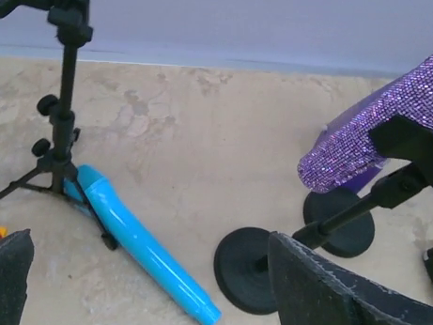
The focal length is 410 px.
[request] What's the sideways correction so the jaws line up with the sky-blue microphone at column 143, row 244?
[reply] Approximately 2.3 centimeters to the left.
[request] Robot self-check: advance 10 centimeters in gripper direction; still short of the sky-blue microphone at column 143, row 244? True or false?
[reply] True.
